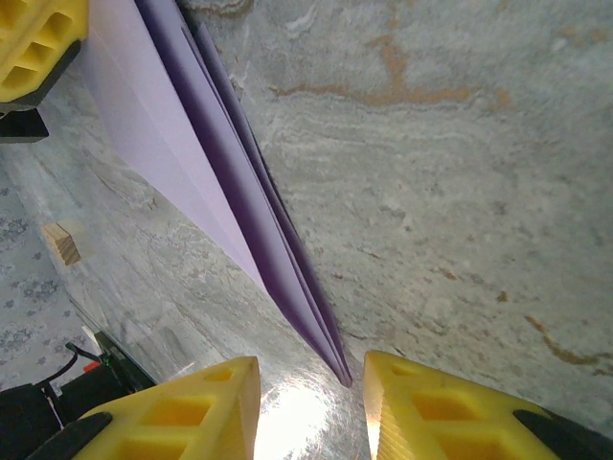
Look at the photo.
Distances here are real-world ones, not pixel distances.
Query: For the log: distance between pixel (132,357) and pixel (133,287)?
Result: 186 mm.
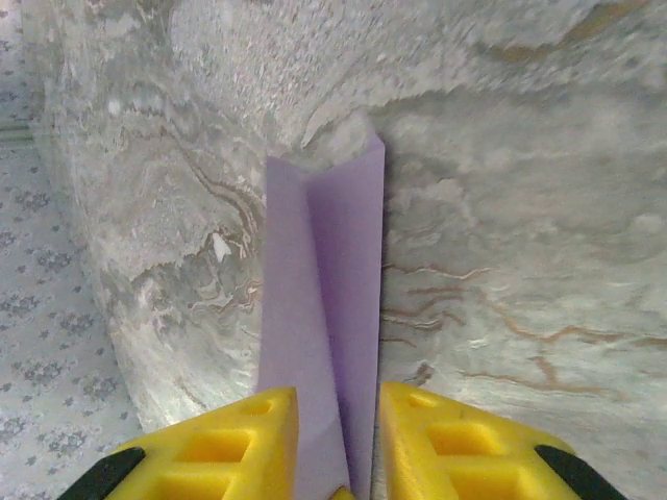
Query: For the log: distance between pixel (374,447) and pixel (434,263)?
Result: 102 mm.
